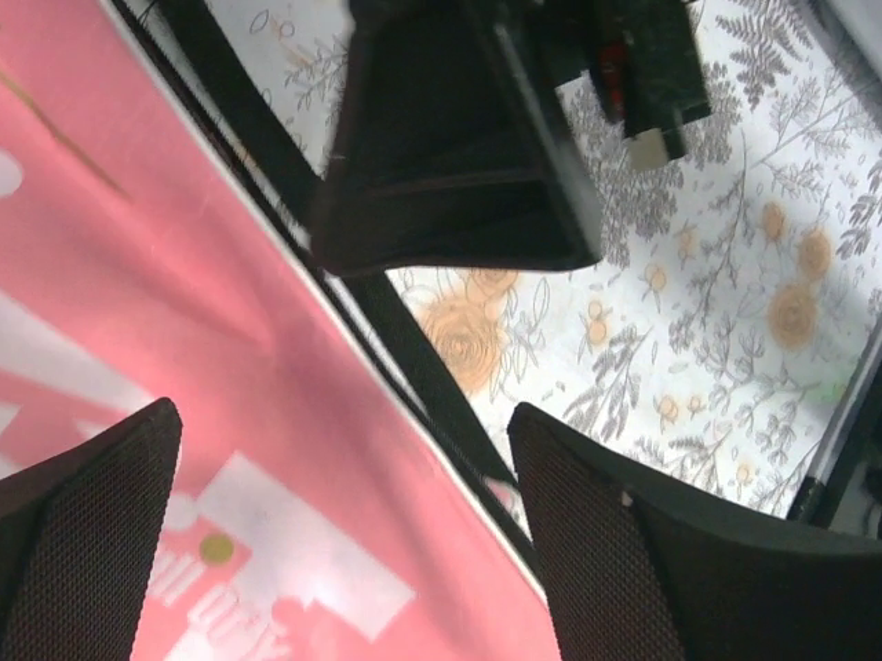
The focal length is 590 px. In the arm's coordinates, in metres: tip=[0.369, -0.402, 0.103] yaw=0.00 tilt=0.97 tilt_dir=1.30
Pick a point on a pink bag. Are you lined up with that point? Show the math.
Pink bag: at (33, 276)
Going straight down, the gripper lands at: (290, 398)
Gap right in the image: about -0.079 m
Gap up in the image: about 0.038 m
Image right, in the arm's axes = (cos(yaw), sin(yaw)) = (cos(0.00), sin(0.00)) = (1.000, 0.000)
Image up, in the arm's axes = (-sin(yaw), cos(yaw)) = (0.000, 1.000)
Move = gap right * image right + gap up * image up = -0.079 * (1.000, 0.000) + 0.038 * (0.000, 1.000) = (-0.079, 0.038) m
New position = tip + move = (0.369, -0.402) + (-0.079, 0.038) = (0.290, -0.364) m
Length of the move = sqrt((-0.079)^2 + 0.038^2) = 0.088 m
Lined up (within 0.02 m)? 0.088 >= 0.02, so no
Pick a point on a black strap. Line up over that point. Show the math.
Black strap: at (261, 134)
Going straight down, the gripper lands at: (290, 398)
Gap right in the image: about -0.003 m
Gap up in the image: about 0.103 m
Image right, in the arm's axes = (cos(yaw), sin(yaw)) = (cos(0.00), sin(0.00)) = (1.000, 0.000)
Image up, in the arm's axes = (-sin(yaw), cos(yaw)) = (0.000, 1.000)
Move = gap right * image right + gap up * image up = -0.003 * (1.000, 0.000) + 0.103 * (0.000, 1.000) = (-0.003, 0.103) m
New position = tip + move = (0.369, -0.402) + (-0.003, 0.103) = (0.366, -0.299) m
Length of the move = sqrt((-0.003)^2 + 0.103^2) = 0.103 m
Lined up before moving (within 0.02 m)? 0.103 >= 0.02, so no
